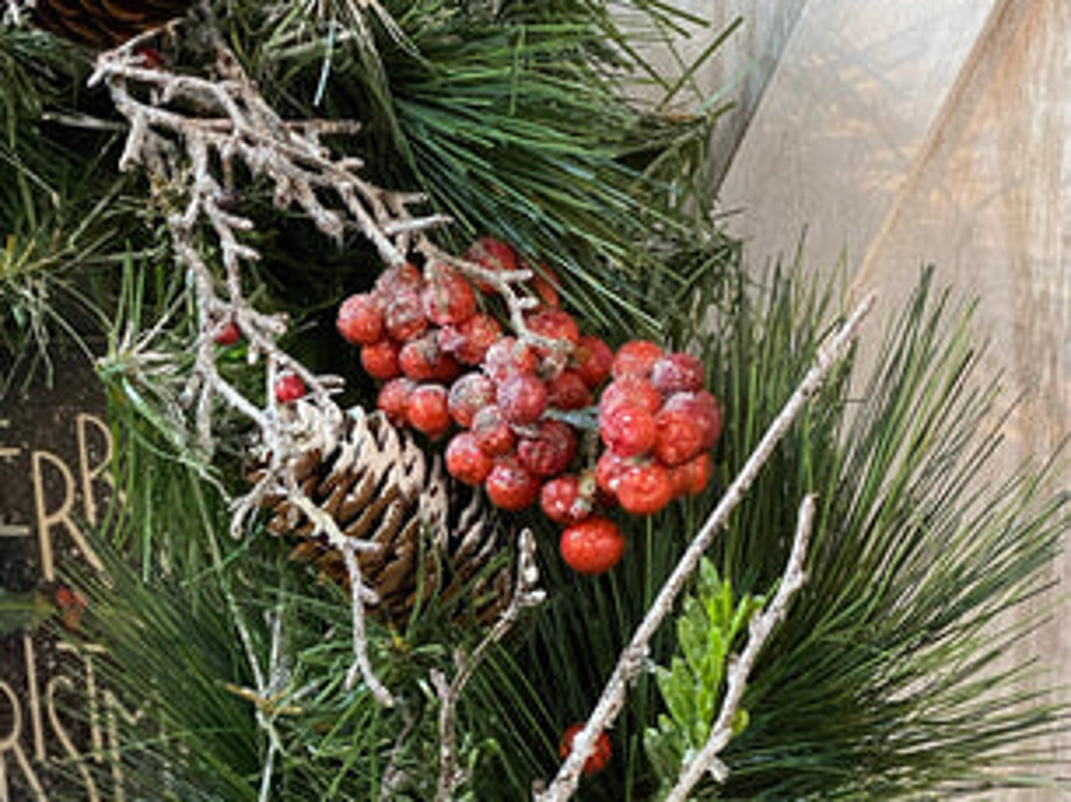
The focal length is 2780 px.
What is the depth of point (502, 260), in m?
0.754
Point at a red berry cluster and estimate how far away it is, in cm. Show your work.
Position in the image: (533, 397)
Opposite edges: (358, 292), (698, 492)
Size in the image = sqrt((698 - 358)**2 + (492 - 292)**2) = 394 px
Physical size ~ 10.2 cm
Distance = focal length * physical size / size in the image = 2780 * 10.2 / 394 = 72.0 cm
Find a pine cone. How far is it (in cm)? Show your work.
Position in the image: (386, 513)
Opposite edges: (295, 446), (505, 600)
Size in the image = sqrt((505 - 295)**2 + (600 - 446)**2) = 260 px
Physical size ~ 6.9 cm
Distance = focal length * physical size / size in the image = 2780 * 6.9 / 260 = 73.8 cm
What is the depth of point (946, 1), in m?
0.773
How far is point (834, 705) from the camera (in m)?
0.738
